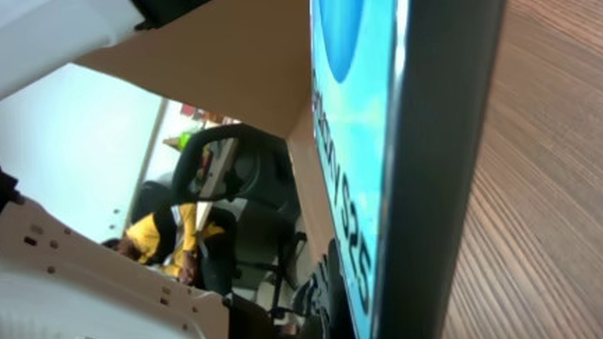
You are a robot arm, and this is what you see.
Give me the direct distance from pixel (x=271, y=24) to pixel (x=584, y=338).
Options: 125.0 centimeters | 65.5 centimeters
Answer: 65.5 centimeters
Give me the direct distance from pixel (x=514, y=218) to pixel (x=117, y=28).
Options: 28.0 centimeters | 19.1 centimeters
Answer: 28.0 centimeters
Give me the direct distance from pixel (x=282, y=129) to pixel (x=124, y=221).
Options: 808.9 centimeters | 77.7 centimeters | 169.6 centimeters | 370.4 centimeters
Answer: 169.6 centimeters
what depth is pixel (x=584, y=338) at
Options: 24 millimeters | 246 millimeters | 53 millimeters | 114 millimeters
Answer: 246 millimeters
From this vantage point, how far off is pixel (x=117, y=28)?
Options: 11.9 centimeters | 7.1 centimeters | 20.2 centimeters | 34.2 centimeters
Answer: 20.2 centimeters
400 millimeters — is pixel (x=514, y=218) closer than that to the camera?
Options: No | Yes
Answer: Yes
